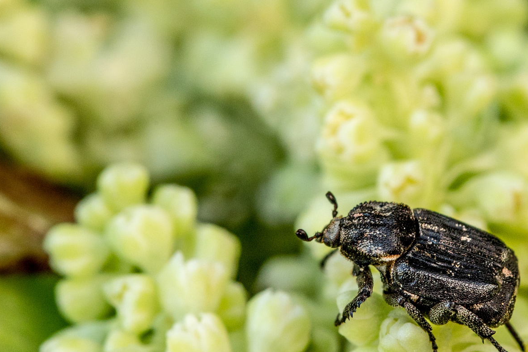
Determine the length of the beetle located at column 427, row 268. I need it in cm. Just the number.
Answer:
1.1
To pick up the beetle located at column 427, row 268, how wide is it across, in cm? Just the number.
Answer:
0.5
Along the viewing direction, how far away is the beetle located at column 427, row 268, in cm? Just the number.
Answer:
4.5
